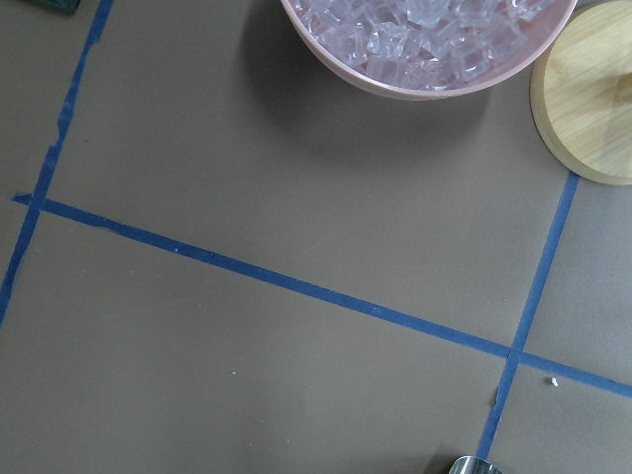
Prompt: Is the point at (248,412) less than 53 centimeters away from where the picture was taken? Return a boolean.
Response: True

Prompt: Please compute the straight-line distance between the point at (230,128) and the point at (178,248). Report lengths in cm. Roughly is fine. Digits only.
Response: 10

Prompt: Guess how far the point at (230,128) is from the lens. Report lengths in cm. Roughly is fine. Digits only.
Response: 37

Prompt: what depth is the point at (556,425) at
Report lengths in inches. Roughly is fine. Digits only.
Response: 15

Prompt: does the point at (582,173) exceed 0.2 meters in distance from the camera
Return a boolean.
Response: True

